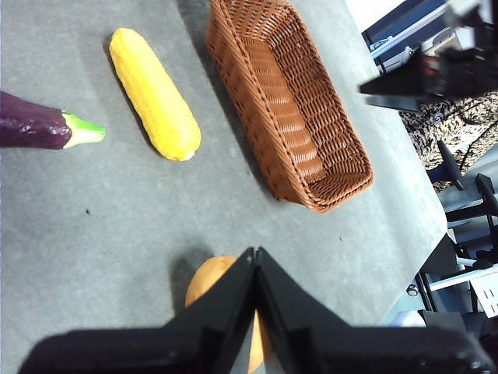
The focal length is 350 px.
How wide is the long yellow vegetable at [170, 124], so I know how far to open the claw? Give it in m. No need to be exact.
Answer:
0.04 m
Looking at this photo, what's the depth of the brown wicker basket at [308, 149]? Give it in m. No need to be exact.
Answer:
0.51 m
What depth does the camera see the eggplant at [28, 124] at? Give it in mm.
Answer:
237 mm
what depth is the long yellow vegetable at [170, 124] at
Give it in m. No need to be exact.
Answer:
0.31 m
